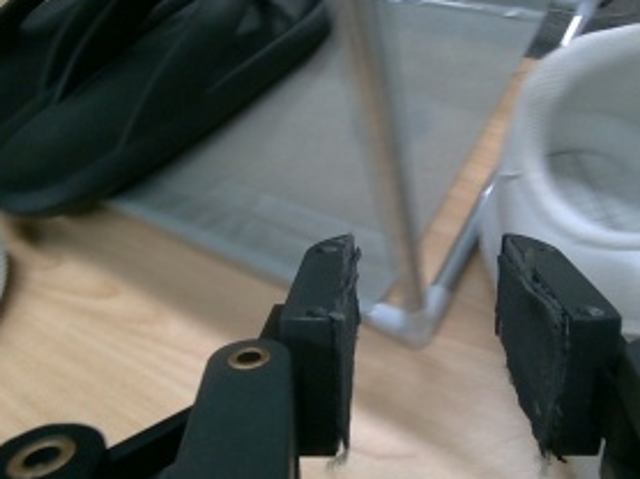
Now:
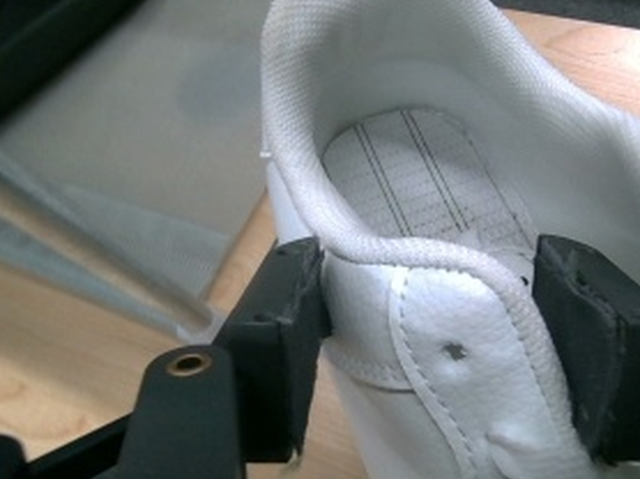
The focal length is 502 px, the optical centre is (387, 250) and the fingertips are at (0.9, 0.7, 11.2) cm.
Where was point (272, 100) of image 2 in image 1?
[527, 133]
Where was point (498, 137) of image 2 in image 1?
out of view
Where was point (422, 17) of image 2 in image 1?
[626, 81]
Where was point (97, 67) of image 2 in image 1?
[281, 103]
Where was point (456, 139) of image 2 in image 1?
[617, 179]
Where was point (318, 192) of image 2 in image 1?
[561, 202]
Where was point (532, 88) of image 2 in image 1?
out of view
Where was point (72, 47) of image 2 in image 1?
[263, 85]
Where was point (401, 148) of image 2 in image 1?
[575, 182]
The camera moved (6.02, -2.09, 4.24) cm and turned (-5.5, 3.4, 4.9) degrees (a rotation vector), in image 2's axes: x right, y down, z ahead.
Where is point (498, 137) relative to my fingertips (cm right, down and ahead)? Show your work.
Same point in image 1: out of view, so can't triangulate
Depth ≈ 15.4 cm
Right of the camera = (x - centre x) · depth / focal length = (498 - 387) · 15.4 / 502 = 3.4 cm
Down from the camera = (y - centre y) · depth / focal length = (137 - 250) · 15.4 / 502 = -3.5 cm
Offset = (right, down, depth) - fingertips = (3.4, -3.5, 15.4) - (0.9, 0.7, 11.2) = (2.5, -4.2, 4.2) cm
Would the fingertips close on that exact spot? no
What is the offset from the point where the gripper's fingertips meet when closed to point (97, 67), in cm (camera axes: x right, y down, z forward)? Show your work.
Same point in image 1: (281, 103)
Lens distortion: small
Corrected for the turn = (281, 103) rotated by (5.5, -3.4, -4.9) degrees = (230, 58)
Disparity in x = 230 - 97 = 133 px
Pixels from centre = 230 - 387 = -157 px
Depth = (focal length · move right - pixels from centre · move ahead) / disparity = (502 · 6.02 - (-157) · 4.24) / 133 = (3022.04 - (-665.68)) / 133 = 3687.72 / 133 = 27.7 cm
Right of the camera ≈ -16.2 cm
Down from the camera ≈ -10.2 cm
Offset = (right, down, depth) - fingertips = (-16.2, -10.2, 27.7) - (0.9, 0.7, 11.2) = (-17.1, -10.9, 16.5) cm
Would the fingertips close on that exact spot? no
